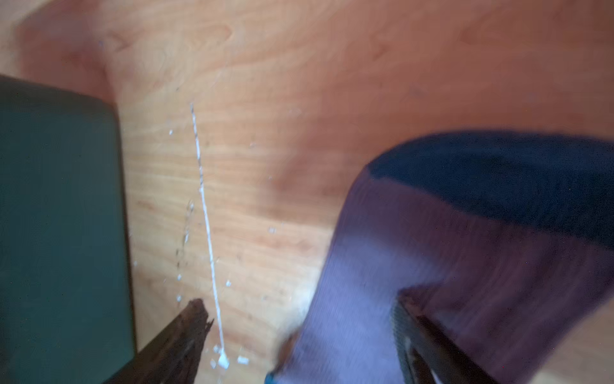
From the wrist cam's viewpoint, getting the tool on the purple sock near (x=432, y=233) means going up.
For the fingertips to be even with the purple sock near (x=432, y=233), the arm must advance 0.009 m.
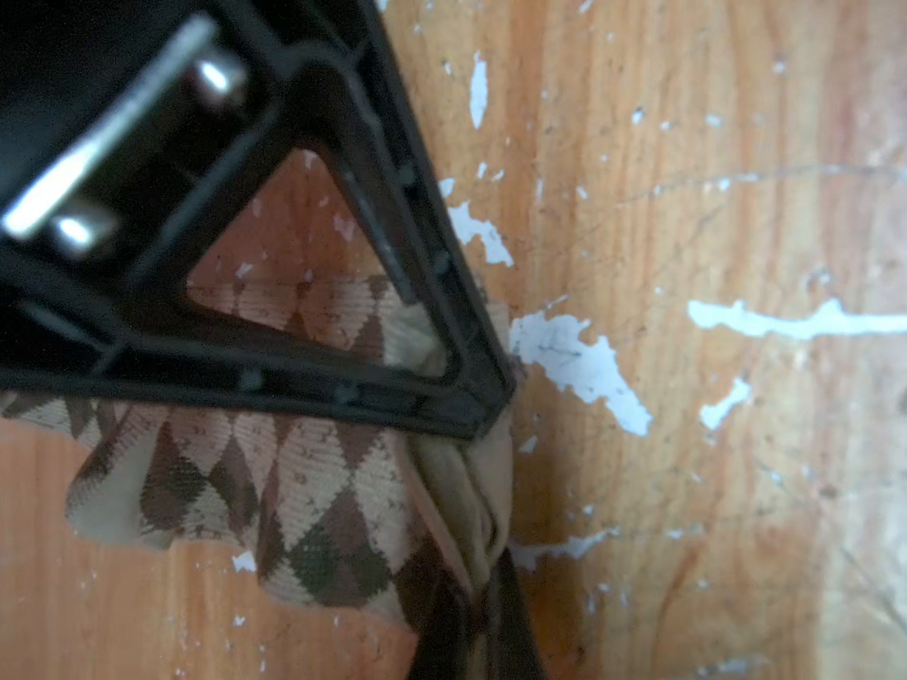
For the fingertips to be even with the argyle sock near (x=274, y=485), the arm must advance 0.023 m.
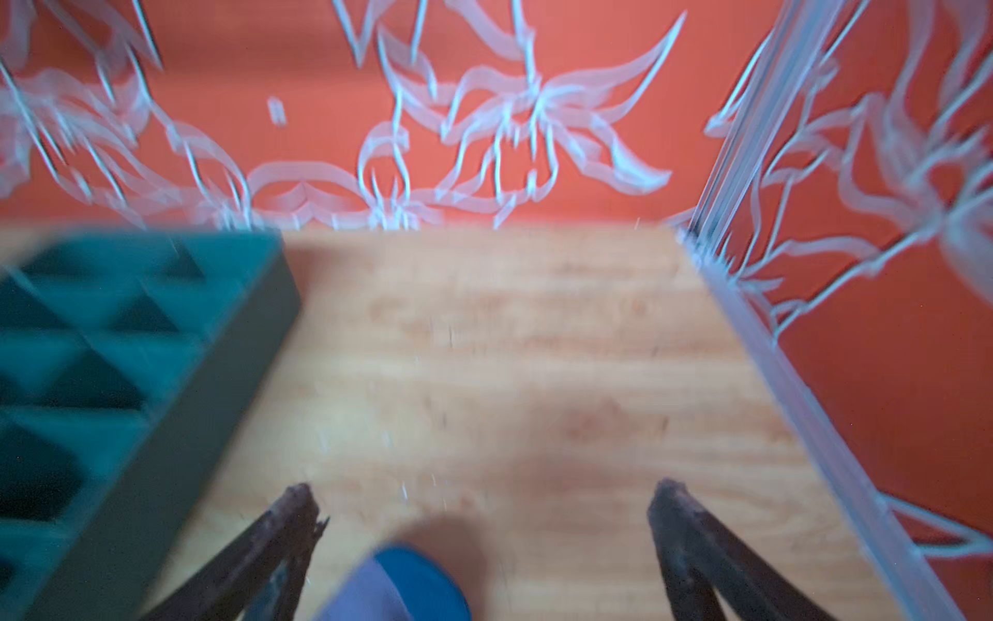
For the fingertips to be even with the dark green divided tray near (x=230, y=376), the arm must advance 0.157 m.
